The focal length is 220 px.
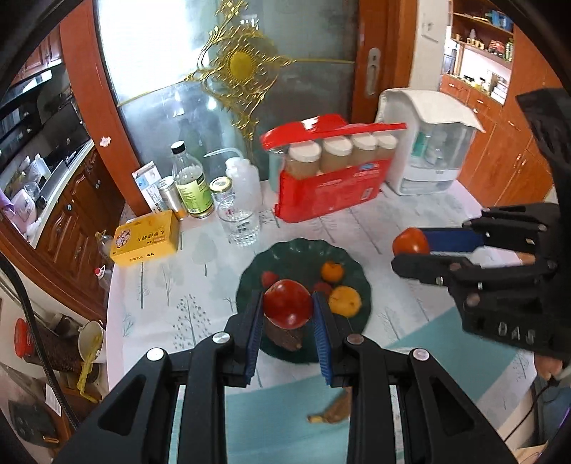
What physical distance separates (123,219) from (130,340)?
5.115 ft

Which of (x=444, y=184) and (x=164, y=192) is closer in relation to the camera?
(x=164, y=192)

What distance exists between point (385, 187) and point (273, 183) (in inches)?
12.80

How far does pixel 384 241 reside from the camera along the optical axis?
0.465 metres

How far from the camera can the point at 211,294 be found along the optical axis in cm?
40.6

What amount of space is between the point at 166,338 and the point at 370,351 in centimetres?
40.7

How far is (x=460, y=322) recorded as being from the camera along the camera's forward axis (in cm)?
33.3

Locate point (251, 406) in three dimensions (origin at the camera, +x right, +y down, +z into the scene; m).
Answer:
(-0.053, 0.267, 0.281)

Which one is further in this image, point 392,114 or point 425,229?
point 392,114

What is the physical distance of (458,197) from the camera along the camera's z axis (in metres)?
0.556

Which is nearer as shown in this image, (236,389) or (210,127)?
(236,389)

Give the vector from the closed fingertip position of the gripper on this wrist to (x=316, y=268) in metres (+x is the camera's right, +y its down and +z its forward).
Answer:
(0.063, 0.018, 0.295)

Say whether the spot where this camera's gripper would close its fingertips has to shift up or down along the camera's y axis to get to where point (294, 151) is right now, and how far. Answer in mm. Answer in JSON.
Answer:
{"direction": "up", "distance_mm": 188}

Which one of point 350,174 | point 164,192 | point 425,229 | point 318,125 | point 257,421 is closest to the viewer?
point 425,229

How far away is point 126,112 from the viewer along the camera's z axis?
0.350 metres

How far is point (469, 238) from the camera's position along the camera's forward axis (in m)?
0.111

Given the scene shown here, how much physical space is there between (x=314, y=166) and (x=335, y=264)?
18.1 cm

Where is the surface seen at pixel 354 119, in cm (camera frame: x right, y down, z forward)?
(20.5, -35.9, 54.9)

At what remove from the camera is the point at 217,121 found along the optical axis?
1.539 feet

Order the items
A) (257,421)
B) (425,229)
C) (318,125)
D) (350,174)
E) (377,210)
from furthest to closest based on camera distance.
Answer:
(377,210)
(350,174)
(318,125)
(257,421)
(425,229)

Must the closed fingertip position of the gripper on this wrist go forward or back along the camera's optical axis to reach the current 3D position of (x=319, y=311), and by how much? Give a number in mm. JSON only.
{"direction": "back", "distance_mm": 31}

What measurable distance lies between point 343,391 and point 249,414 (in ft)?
0.515

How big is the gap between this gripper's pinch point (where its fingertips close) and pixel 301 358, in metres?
0.236

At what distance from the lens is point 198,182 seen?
17.75 inches

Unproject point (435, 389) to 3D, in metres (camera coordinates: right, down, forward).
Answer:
(0.052, 0.051, 0.049)

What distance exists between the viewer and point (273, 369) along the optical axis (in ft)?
1.052

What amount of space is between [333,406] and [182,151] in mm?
546
